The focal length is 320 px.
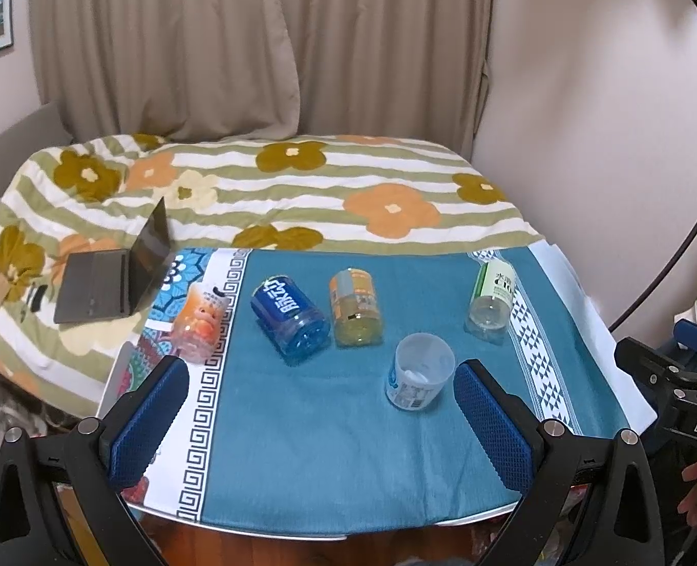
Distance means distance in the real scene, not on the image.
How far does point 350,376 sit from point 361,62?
1.37 m

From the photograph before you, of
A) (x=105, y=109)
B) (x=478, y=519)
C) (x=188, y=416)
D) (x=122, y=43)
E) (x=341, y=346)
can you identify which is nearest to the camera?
(x=478, y=519)

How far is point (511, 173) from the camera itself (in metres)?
1.18

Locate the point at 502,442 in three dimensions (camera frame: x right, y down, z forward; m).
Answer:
(0.047, 0.048, 0.078)

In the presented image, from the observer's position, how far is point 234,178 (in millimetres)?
1000

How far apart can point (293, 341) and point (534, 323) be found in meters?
0.37

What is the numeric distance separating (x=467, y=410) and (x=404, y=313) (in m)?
0.33

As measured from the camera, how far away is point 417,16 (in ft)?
3.30

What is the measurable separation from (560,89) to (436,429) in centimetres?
117.6

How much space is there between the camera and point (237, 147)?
3.690 feet

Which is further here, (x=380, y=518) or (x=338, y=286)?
(x=338, y=286)

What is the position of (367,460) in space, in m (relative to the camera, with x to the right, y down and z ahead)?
(0.023, 0.186, 0.292)

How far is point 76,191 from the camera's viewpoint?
2.518ft

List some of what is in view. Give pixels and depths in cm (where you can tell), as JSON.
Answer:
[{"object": "yellow bottle", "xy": [356, 309], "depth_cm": 36.0}, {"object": "laptop", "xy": [120, 277], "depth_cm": 67.4}, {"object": "clear green-label bottle", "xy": [491, 301]}, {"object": "pink-orange bottle", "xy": [200, 321], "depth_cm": 32.8}, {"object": "blue bottle", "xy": [292, 316], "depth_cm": 34.2}, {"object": "flowered bed", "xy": [274, 186], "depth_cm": 97.3}]

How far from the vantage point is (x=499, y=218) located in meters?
0.92

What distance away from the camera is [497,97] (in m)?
1.15

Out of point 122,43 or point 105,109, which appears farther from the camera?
point 105,109

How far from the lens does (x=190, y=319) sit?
325mm
